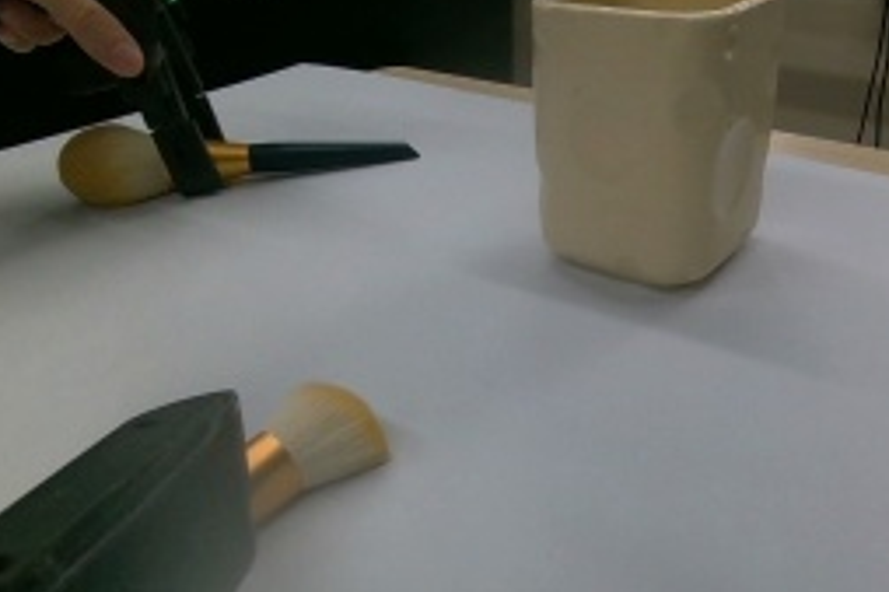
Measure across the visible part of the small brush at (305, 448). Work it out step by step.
Actual size ≈ 2.6 cm
Endpoints: (284, 406), (323, 484)
Size in pixels = √((323 - 284)² + (484 - 406)²) = 87 px
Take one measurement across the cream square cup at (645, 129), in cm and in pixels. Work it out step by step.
Actual size ≈ 9.4 cm
Endpoints: (537, 129), (768, 129)
Size in pixels = 768 - 537 = 231 px
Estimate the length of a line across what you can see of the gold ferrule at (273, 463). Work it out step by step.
Actual size ≈ 2.2 cm
Endpoints: (272, 435), (277, 512)
Size in pixels = √((277 - 272)² + (512 - 435)²) = 77 px
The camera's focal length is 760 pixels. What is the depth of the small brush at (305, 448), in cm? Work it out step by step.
Distance from the camera = focal length × actual size / size in pixels = 760 × 2.6 / 87 = 22.7 cm
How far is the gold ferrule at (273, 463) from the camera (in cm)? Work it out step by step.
Distance from the camera = focal length × actual size / size in pixels = 760 × 2.2 / 77 = 21.7 cm
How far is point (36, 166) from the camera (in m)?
0.482
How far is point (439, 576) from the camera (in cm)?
20.2
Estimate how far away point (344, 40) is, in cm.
121.1
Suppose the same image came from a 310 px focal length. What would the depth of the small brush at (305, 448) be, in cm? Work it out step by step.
Distance from the camera = focal length × actual size / size in pixels = 310 × 2.6 / 87 = 9.3 cm
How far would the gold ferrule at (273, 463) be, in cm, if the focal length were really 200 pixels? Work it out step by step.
Distance from the camera = focal length × actual size / size in pixels = 200 × 2.2 / 77 = 5.7 cm
